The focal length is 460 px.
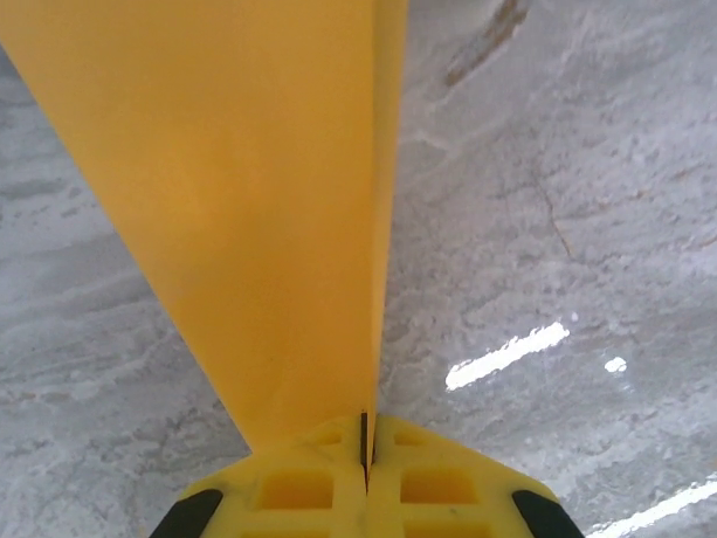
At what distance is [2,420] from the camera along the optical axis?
95mm

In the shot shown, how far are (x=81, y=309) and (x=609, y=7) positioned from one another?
124 mm

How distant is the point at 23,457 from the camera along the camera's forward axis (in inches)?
3.80

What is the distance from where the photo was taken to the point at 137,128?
8.7cm

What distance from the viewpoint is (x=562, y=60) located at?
3.68 inches

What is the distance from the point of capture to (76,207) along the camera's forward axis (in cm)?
9.1

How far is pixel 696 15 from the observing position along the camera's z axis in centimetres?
9.4

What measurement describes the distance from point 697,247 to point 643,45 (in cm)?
4.5

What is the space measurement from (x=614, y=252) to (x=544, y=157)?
0.026 metres

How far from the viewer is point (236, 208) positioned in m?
0.090

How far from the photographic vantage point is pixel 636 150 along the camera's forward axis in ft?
0.319

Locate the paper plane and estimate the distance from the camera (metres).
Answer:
(262, 199), 0.090 metres

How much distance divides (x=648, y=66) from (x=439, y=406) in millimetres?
85

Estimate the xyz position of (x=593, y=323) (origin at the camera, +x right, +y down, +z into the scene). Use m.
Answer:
(0.053, 0.012, 0.102)

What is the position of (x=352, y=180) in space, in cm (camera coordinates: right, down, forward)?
(-0.1, -1.8, 9.2)
